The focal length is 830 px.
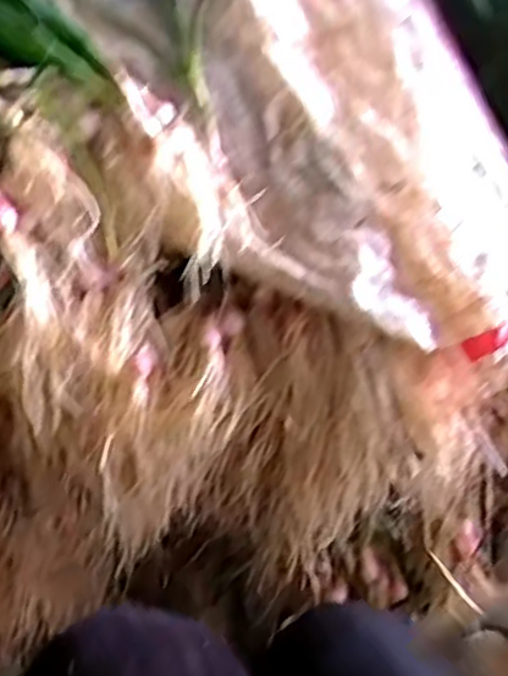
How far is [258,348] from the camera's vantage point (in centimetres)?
50.2

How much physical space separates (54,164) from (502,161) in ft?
0.908

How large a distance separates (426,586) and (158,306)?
26.3cm

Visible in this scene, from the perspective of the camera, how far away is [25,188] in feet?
1.585

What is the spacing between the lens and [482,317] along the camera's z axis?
19.08 inches

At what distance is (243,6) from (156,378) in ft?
0.849

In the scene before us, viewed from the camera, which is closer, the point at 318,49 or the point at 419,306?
the point at 419,306

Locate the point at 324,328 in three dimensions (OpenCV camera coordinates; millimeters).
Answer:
(40, -4, 490)

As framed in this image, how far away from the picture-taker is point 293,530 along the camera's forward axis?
540mm

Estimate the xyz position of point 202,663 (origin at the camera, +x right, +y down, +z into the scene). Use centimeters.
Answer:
(-2.3, 14.8, 36.3)

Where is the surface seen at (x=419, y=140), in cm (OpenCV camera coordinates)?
(10.1, -12.0, 54.3)

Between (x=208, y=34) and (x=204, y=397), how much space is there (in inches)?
9.86

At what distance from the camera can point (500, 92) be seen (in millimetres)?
627

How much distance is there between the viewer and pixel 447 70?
0.583 m

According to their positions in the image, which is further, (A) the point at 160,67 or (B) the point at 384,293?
(A) the point at 160,67

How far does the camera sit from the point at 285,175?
0.522m

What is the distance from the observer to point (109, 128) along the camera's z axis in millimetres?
511

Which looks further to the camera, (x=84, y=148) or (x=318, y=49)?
(x=318, y=49)

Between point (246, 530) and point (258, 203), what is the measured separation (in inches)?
8.08

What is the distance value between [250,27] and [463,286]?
22.6cm

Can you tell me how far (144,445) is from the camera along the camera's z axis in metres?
0.480
